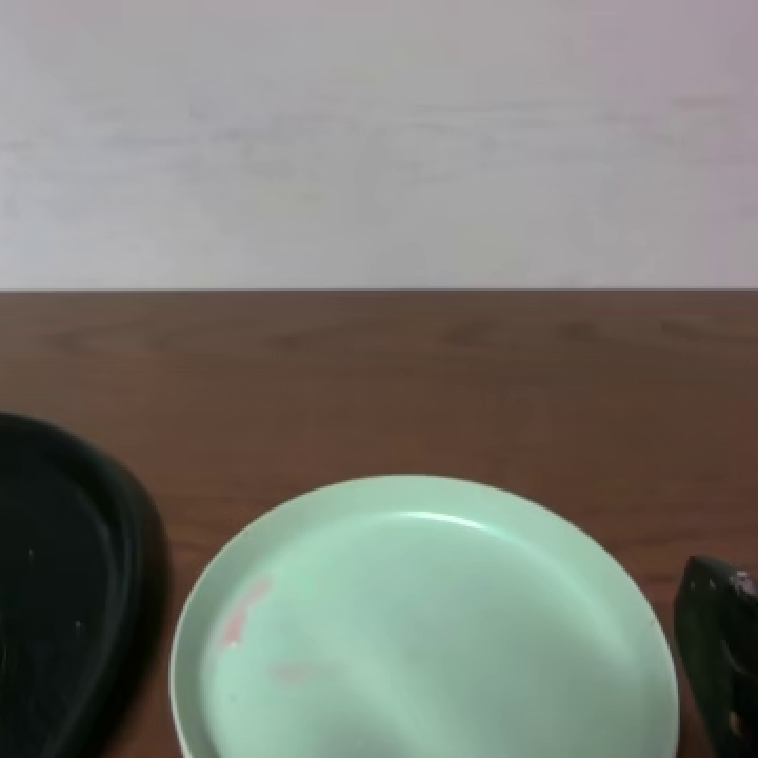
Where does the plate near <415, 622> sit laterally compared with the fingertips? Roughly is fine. 4cm to the right, approximately.
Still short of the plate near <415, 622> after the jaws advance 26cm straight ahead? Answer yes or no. no
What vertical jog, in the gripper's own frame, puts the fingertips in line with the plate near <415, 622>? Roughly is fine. The gripper should go 15cm down.
